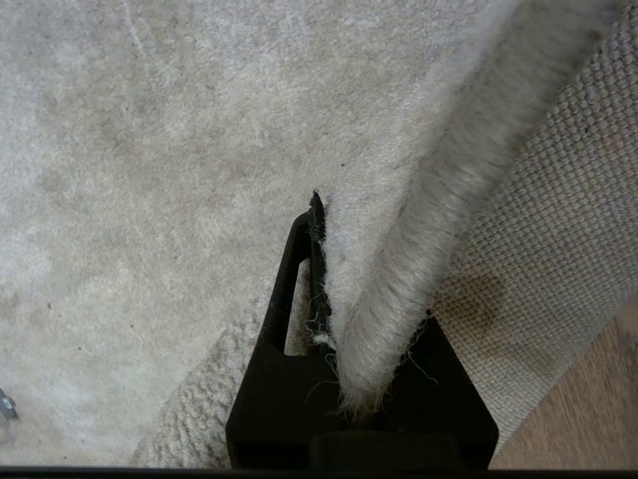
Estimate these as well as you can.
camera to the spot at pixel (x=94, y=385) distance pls 45 cm or so.
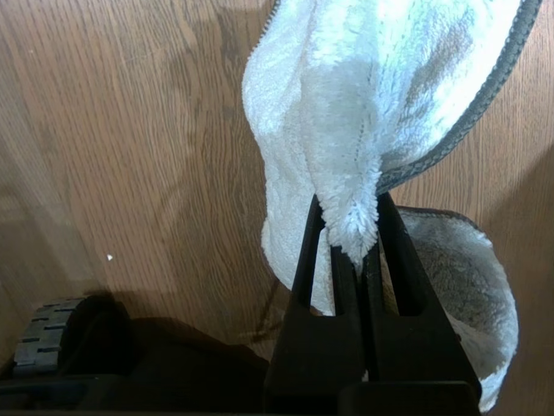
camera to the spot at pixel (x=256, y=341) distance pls 58 cm or so.
